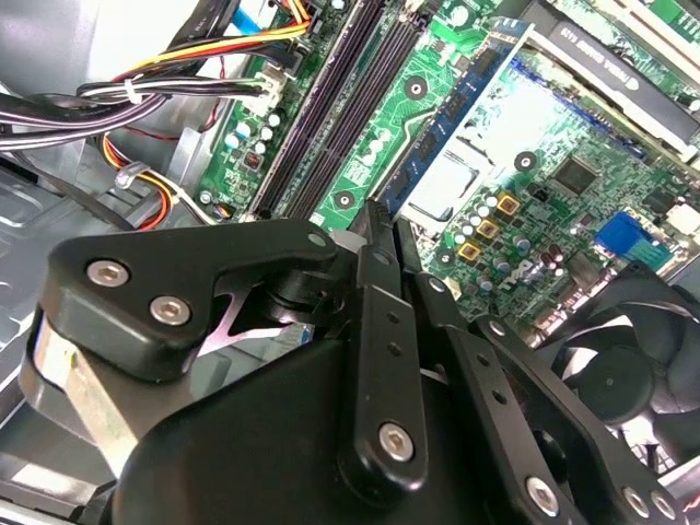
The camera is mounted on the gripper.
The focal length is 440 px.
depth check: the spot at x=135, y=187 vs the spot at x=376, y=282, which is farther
the spot at x=135, y=187
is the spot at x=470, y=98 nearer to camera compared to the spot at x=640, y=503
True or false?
false
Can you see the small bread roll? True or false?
false
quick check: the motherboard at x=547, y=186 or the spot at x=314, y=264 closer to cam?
the spot at x=314, y=264
